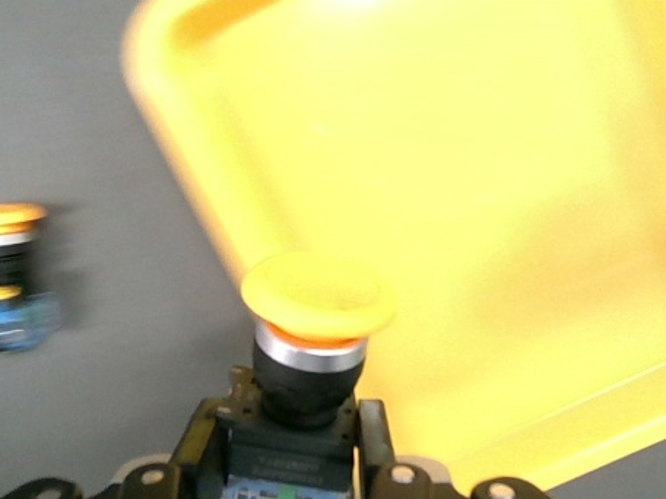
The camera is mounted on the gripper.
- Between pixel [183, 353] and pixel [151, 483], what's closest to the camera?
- Pixel [151, 483], it seems.
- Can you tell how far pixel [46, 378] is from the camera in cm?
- Looks like 34.3 centimeters.
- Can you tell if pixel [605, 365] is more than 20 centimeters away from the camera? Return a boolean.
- true
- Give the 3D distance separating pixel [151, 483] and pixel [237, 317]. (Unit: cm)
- Just about 22.1 centimeters.
